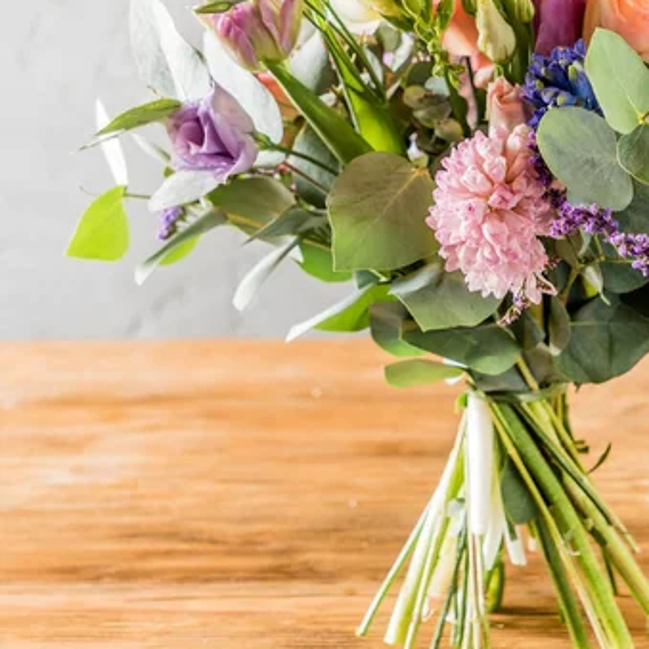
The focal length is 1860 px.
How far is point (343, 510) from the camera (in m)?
0.948
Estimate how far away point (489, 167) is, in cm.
68.8
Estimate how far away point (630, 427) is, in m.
1.050
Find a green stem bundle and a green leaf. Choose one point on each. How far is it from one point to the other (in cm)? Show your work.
Green stem bundle: pixel (554, 523), depth: about 82.1 cm
Green leaf: pixel (469, 347), depth: about 76.7 cm
Difference across the image: about 9.3 cm
Depth difference = 82.1 - 76.7 = 5.4 cm
Total distance = sqrt(difference across the image^2 + depth difference^2) = sqrt(9.3^2 + 5.4^2) = 10.8 cm
